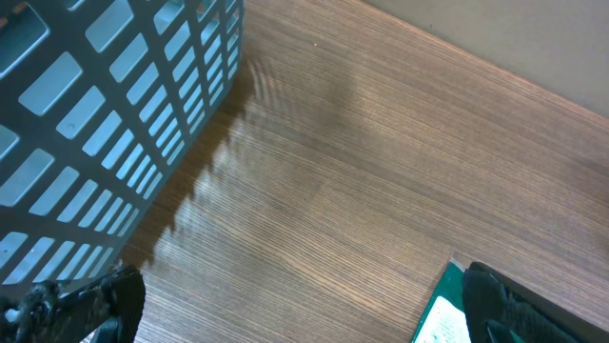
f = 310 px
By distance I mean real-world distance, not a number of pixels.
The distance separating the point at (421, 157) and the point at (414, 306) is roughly 16.9cm.
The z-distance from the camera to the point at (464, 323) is 30.0cm.
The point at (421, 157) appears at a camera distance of 37.5cm.
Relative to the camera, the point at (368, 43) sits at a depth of 42.9cm.
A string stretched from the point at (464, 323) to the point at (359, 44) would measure 35.8cm.
